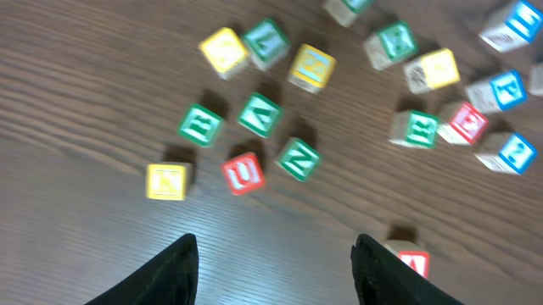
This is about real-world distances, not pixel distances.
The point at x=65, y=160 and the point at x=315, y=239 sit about 25.4 centimetres from each other.
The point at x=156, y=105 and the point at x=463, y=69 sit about 31.6 centimetres from each other.
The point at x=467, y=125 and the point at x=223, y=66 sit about 23.3 centimetres from each other.
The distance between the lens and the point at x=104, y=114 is 26.0 centimetres.
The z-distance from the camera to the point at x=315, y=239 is 28.2 centimetres.
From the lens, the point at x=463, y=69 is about 28.7 centimetres away.
